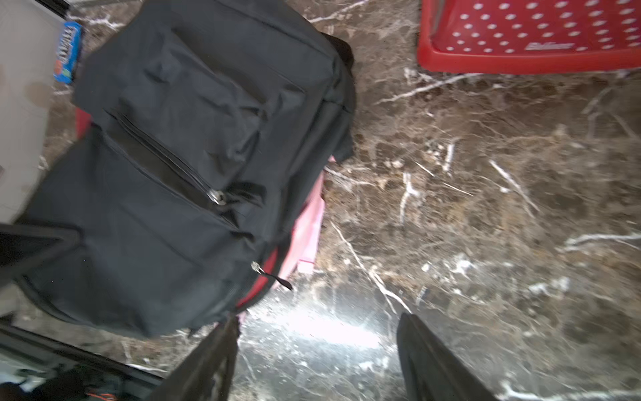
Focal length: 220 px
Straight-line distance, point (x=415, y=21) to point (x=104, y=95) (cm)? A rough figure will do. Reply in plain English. The Euclidean distance from point (x=415, y=21) to point (x=104, y=95) measures 46 centimetres.
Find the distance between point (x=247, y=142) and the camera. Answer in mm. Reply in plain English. The z-distance from the camera to point (x=247, y=142) is 268 millimetres.
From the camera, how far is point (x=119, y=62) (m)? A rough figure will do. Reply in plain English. Point (x=119, y=62) sits 0.30 metres from the camera.
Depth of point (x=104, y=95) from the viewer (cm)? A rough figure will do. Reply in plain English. From the viewpoint of this photo, point (x=104, y=95) is 30 centimetres away.
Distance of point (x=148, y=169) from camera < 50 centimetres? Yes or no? Yes
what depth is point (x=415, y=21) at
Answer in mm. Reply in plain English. From the lens, point (x=415, y=21) is about 357 millimetres away.
